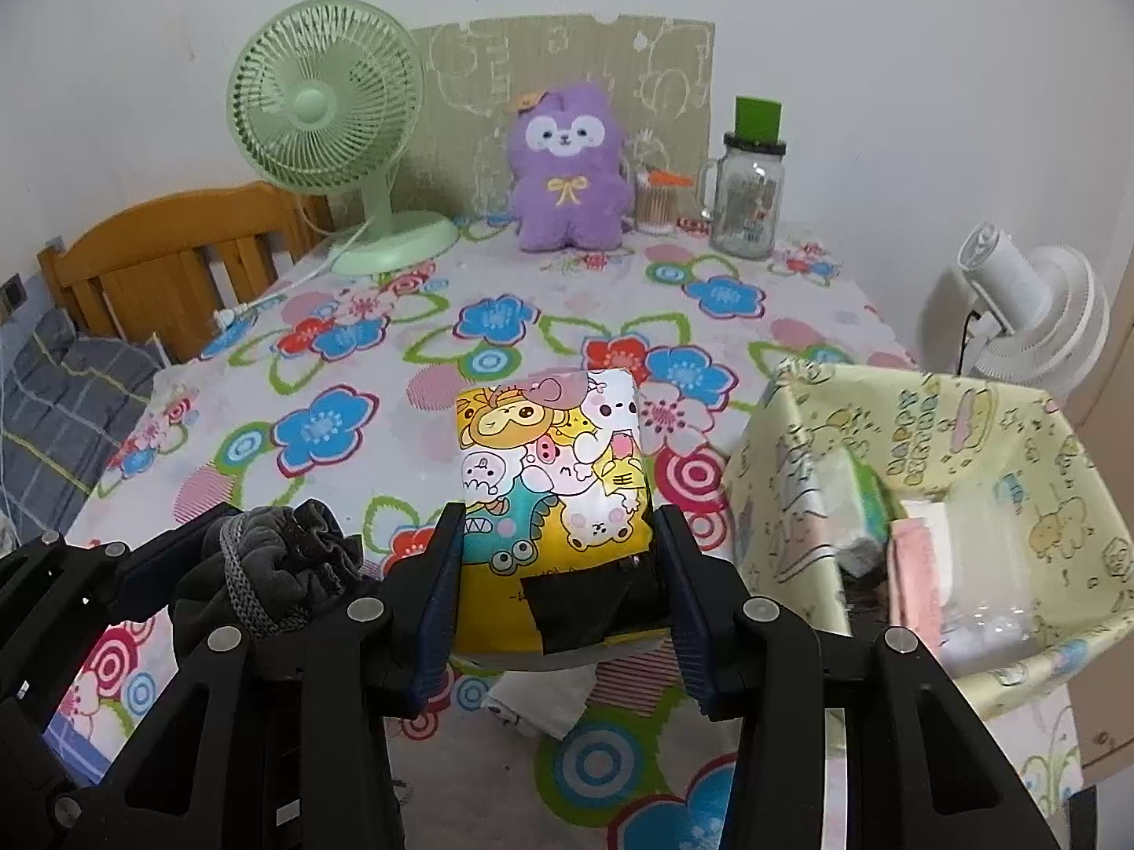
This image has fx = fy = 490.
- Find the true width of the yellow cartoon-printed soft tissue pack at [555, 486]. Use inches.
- 1.7in
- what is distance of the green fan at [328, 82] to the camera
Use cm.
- 34.9cm
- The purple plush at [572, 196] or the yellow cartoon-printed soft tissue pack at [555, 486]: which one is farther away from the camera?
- The purple plush
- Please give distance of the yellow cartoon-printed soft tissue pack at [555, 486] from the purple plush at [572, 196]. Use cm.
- 46.5cm
